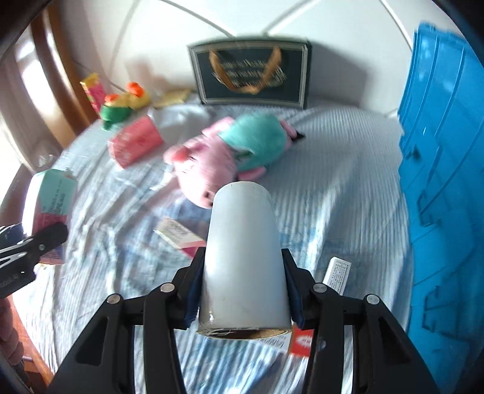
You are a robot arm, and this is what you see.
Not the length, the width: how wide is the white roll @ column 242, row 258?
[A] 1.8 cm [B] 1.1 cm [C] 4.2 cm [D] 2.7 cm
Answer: C
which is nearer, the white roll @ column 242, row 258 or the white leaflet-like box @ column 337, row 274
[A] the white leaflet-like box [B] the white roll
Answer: B
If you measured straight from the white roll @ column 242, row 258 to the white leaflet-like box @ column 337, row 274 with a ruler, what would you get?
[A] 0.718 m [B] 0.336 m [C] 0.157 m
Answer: C
